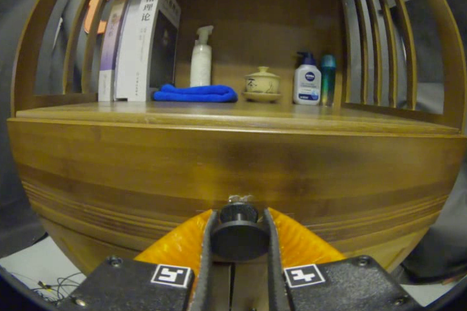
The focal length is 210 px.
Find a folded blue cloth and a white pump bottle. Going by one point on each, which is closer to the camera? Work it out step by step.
Folded blue cloth: at (194, 93), depth ≈ 34.2 cm
White pump bottle: at (201, 58), depth ≈ 41.8 cm
Depths: 34.2 < 41.8
Closer: folded blue cloth
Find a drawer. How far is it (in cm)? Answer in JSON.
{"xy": [116, 179], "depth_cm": 14.0}
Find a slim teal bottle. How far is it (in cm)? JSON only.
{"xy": [328, 78], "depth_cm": 46.1}
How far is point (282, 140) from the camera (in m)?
0.137
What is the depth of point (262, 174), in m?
0.141
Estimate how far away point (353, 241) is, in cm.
15.8
